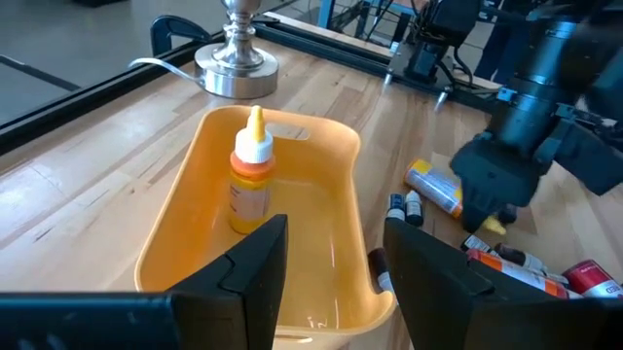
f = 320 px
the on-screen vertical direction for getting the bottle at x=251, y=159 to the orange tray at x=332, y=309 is down
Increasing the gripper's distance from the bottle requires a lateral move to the right.
